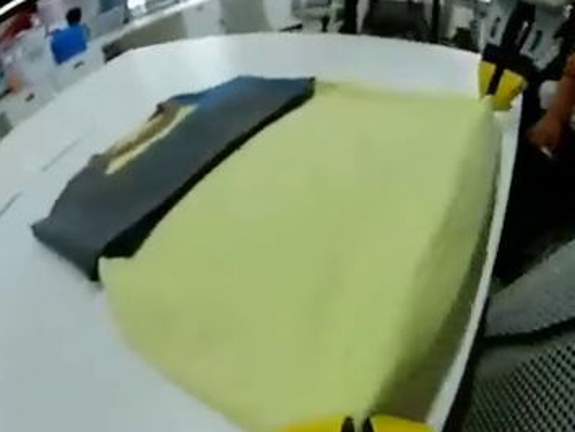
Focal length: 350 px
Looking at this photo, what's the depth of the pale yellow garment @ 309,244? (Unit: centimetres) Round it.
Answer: Roughly 22 centimetres.
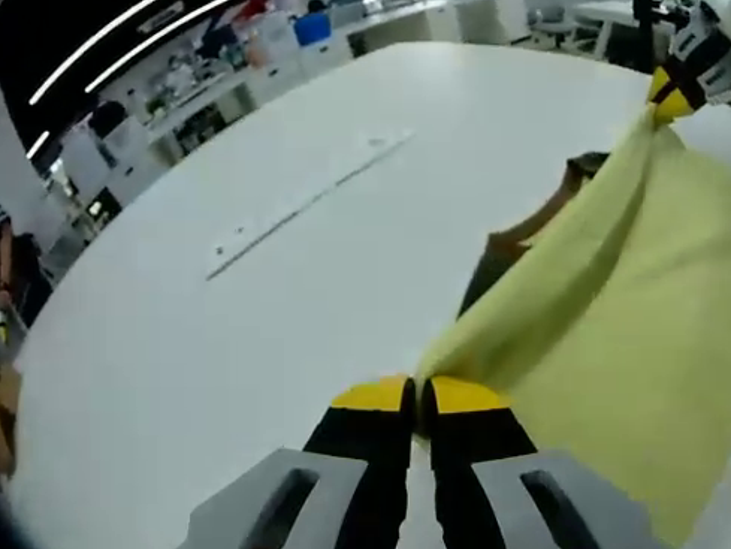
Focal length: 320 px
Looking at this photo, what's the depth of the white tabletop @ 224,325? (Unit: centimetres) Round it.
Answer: Roughly 26 centimetres.
